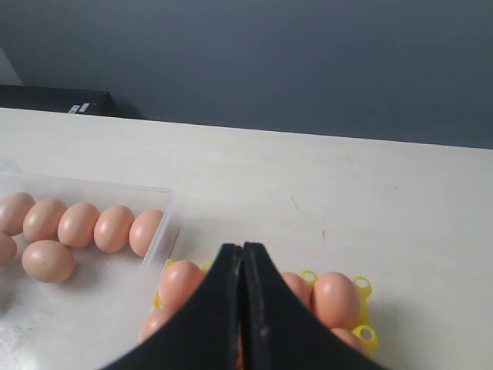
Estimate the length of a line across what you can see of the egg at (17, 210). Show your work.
True size ≈ 5.2 cm
Edges: (17, 193), (17, 234)
Size in the image = 234 − 193 = 41 px
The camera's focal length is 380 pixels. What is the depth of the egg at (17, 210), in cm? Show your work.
Distance from the camera = focal length × true size / size in the image = 380 × 5.2 / 41 = 48.2 cm
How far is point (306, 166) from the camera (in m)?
0.53
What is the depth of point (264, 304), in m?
0.08
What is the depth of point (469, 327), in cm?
36.1
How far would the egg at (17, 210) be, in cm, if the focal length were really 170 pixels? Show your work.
Distance from the camera = focal length × true size / size in the image = 170 × 5.2 / 41 = 21.6 cm
